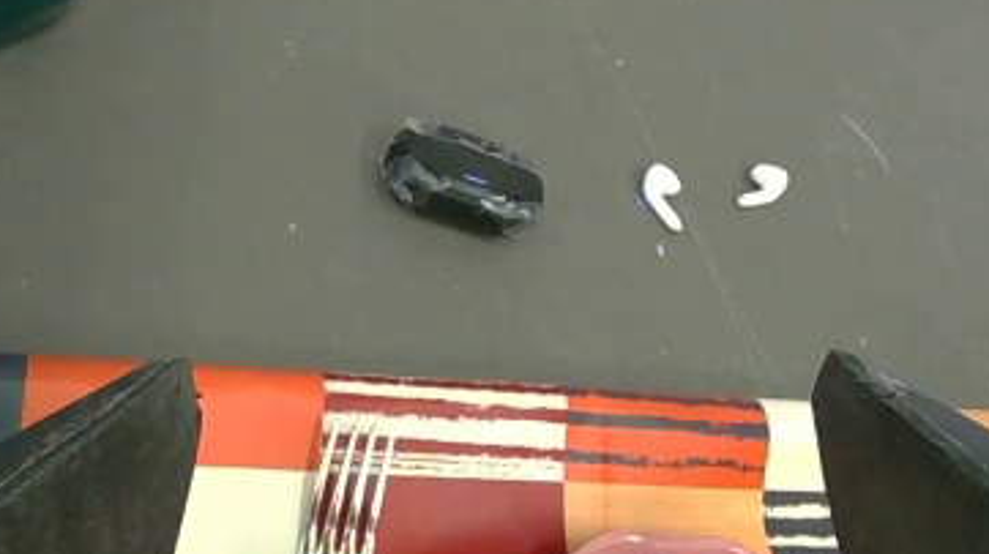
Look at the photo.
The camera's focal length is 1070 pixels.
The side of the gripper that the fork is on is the left.
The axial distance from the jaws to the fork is 6.6 centimeters.
